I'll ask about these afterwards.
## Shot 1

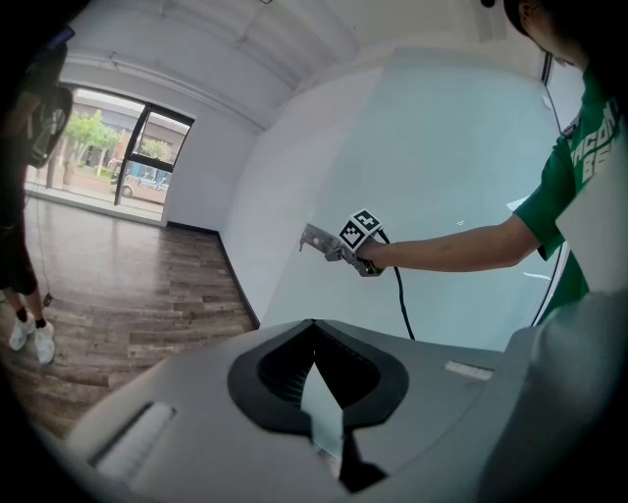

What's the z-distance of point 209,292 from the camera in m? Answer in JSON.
{"estimate_m": 1.25}
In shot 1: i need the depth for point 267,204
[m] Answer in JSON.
{"estimate_m": 1.28}
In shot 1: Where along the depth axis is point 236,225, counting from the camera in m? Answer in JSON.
{"estimate_m": 1.75}
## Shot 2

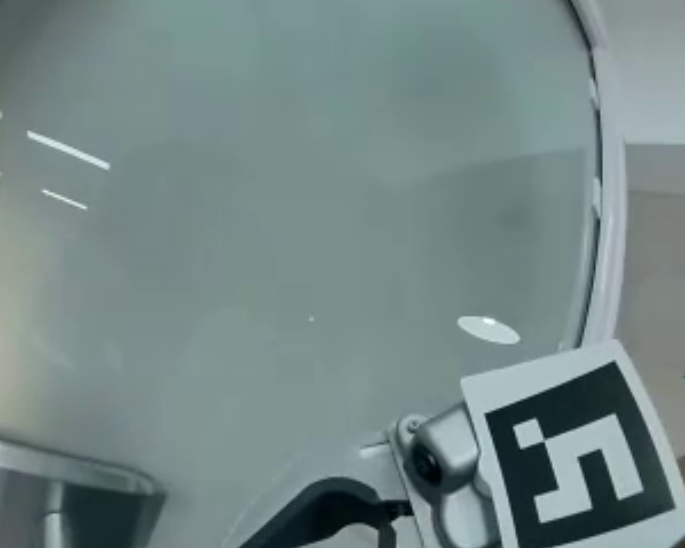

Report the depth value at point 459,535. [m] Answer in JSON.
{"estimate_m": 0.12}
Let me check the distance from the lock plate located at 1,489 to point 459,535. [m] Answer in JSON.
{"estimate_m": 0.21}
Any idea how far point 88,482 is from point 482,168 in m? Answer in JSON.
{"estimate_m": 0.43}
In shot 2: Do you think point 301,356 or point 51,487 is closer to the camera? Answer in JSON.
{"estimate": "point 51,487"}
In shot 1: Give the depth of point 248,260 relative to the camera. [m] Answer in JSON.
{"estimate_m": 1.35}
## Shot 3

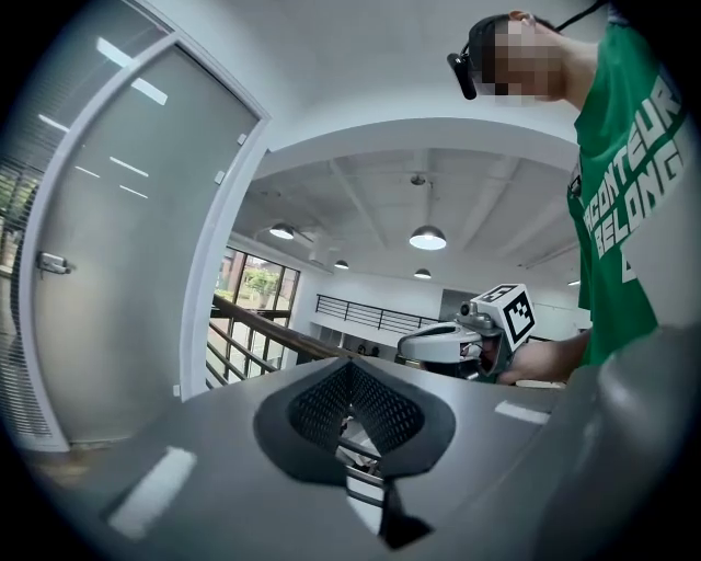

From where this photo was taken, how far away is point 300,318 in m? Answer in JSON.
{"estimate_m": 6.80}
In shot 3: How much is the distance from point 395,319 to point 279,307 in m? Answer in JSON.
{"estimate_m": 4.60}
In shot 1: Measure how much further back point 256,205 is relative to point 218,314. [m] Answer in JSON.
{"estimate_m": 0.35}
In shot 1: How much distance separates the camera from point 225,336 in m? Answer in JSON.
{"estimate_m": 0.95}
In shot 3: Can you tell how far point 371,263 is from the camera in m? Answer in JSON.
{"estimate_m": 6.47}
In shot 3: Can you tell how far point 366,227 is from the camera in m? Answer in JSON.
{"estimate_m": 4.80}
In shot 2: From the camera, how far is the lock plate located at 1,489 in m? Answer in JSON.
{"estimate_m": 0.08}
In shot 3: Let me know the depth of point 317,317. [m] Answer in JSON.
{"estimate_m": 7.33}
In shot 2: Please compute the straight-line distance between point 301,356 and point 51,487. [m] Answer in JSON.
{"estimate_m": 0.17}
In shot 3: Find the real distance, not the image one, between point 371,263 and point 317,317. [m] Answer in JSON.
{"estimate_m": 3.47}
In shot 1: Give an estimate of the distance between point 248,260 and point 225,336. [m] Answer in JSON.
{"estimate_m": 0.70}
